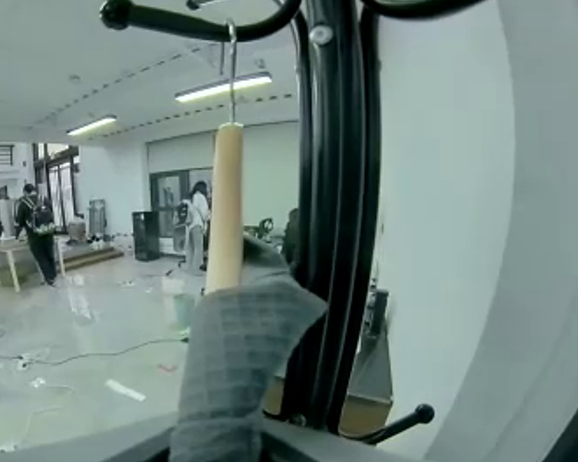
1. Could you figure out which of pixel column 317, row 119 and pixel column 263, row 147 is farther away?
Pixel column 263, row 147
2. Could you figure out which of pixel column 305, row 214 and pixel column 42, row 55 is farther away?
Pixel column 42, row 55
3. Could you figure out which of pixel column 144, row 301 and the tall black metal coat rack at column 331, row 179 is farther away?
Pixel column 144, row 301
4. Could you figure out which of pixel column 79, row 76 and pixel column 151, row 86 is farther away?
Pixel column 151, row 86
5. Estimate the real-world distance between pixel column 42, row 55 and pixel column 317, row 119. Report lengths in feet. Round it.
11 feet
6. Compute the norm of the vector from pixel column 305, row 214 to pixel column 79, row 76. Report lengths in feet. Round it.
13 feet
7. Distance, pixel column 144, row 301 to the tall black metal coat rack at column 331, row 179 in feet? Round it.
11 feet
